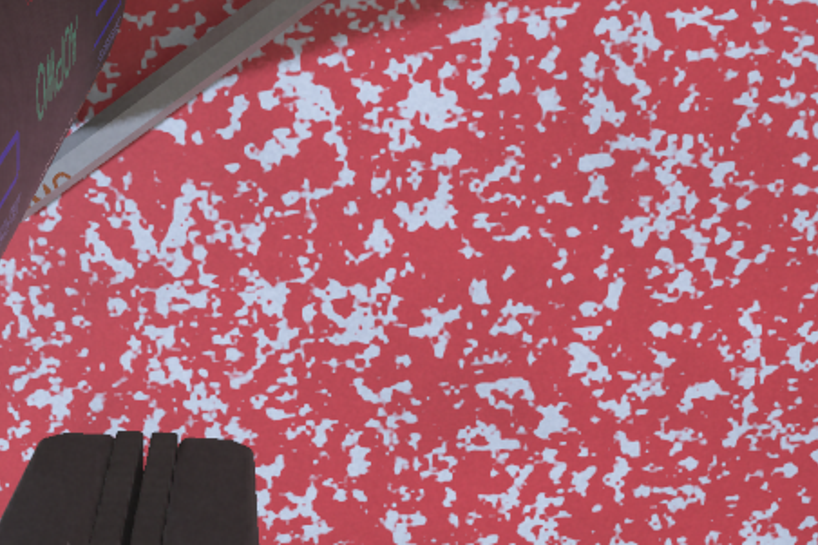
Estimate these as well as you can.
To reach point <444, 145>, the hand has to go right.
To bring the tool in line with point <357, 478>, nudge it right.
The forward distance from the fingertips along the gripper's pointing direction to the pencil is 9.8 cm.
Measured at the fingertips, my distance to point <158, 408> is 11.9 cm.
In image space, the end effector points at the pencil after moving up.
